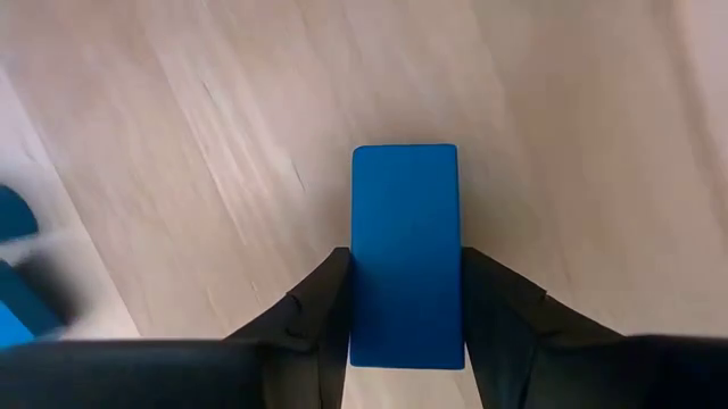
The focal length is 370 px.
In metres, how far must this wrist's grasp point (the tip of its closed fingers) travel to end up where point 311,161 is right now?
0.04

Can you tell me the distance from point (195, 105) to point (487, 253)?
0.331 ft

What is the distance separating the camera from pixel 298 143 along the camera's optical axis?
4.43 inches

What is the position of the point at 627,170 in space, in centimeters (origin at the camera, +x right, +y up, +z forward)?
(7.7, 1.1, 10.9)

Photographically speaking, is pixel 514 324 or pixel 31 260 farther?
pixel 31 260

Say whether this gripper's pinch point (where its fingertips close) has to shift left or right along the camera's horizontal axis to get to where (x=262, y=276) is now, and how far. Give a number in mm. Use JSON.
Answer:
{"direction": "left", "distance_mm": 44}

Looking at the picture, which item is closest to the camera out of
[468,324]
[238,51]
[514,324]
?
[514,324]

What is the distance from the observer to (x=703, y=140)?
0.11 m

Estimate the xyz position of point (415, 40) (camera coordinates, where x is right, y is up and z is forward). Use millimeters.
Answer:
(14, 49, 107)

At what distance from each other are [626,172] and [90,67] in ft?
0.55

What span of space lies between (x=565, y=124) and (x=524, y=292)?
59 millimetres

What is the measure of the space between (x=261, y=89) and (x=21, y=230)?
0.292ft

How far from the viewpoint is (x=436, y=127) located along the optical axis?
11.0cm

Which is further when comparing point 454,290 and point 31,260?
point 31,260

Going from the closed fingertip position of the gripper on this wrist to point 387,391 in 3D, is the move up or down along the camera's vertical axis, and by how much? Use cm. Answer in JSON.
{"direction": "down", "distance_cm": 4.2}

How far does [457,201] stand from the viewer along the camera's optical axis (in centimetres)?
9.6

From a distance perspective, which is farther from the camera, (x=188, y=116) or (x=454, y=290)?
(x=188, y=116)

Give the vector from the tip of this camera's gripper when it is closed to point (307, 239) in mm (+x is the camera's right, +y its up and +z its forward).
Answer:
(-29, 9, 6)

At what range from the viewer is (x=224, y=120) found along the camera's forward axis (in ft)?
0.37

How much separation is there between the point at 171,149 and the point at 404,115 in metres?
0.07

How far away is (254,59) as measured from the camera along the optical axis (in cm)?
11.0

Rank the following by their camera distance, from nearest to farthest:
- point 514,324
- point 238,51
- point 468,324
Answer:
point 514,324 → point 468,324 → point 238,51

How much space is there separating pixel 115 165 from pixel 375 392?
112mm

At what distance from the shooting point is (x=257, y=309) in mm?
120

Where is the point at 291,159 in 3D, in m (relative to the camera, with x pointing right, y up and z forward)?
(-0.023, 0.015, 0.113)

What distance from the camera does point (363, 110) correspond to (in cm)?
11.0

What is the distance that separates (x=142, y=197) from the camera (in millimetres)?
117
